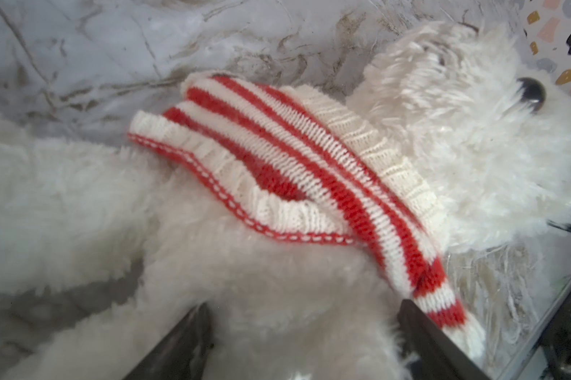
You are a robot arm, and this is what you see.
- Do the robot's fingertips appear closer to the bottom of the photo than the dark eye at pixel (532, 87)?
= Yes
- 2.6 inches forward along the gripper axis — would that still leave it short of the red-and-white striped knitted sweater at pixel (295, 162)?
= No
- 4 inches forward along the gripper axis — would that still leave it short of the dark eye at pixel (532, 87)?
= No
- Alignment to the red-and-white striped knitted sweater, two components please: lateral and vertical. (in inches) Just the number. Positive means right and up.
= [-0.1, +1.8]
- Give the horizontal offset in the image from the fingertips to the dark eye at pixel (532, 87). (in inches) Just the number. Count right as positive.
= +4.6
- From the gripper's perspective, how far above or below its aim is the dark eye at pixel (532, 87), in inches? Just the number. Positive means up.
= +2.8
